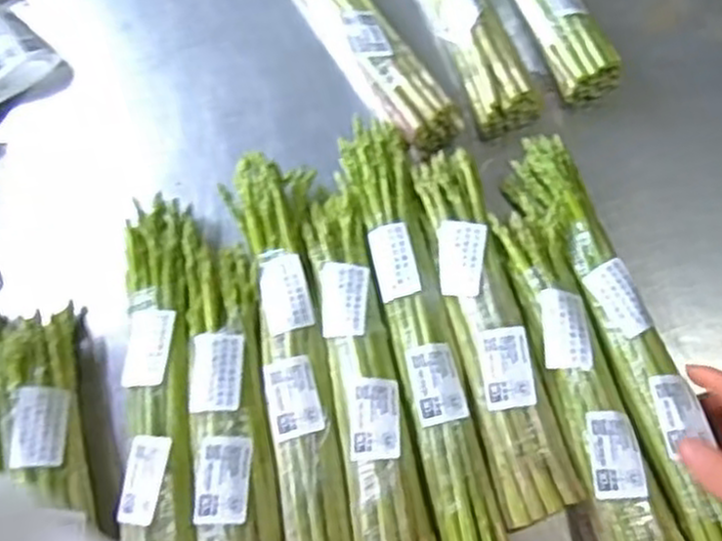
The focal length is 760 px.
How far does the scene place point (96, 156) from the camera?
61.3 centimetres

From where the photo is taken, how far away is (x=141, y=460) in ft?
1.63

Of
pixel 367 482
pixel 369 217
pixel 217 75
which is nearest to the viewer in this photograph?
pixel 367 482

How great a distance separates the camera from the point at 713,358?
0.50 meters

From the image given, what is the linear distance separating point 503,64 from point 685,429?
10.95 inches

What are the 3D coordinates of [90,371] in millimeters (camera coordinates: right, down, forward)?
(-186, 69, 560)

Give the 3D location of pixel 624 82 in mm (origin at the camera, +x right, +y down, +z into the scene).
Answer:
(207, -147, 570)

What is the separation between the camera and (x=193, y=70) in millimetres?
637

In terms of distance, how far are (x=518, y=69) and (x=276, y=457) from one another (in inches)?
12.32

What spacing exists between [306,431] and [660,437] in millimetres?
216

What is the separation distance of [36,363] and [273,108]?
0.833ft

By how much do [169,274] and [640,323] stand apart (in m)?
0.32

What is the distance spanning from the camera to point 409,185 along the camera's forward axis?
531 millimetres

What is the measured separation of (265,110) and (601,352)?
0.33 m

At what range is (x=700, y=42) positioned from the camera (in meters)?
0.56

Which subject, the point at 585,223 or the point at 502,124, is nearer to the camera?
the point at 585,223

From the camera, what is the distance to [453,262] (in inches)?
19.67

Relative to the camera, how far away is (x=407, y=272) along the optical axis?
19.99 inches

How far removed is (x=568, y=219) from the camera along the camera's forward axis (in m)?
0.50

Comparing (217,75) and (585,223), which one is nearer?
(585,223)

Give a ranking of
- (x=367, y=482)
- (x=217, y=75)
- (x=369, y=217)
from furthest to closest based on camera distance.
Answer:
1. (x=217, y=75)
2. (x=369, y=217)
3. (x=367, y=482)

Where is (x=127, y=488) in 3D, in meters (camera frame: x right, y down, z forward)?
(-0.141, 0.133, 0.495)

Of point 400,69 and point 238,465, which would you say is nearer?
point 238,465
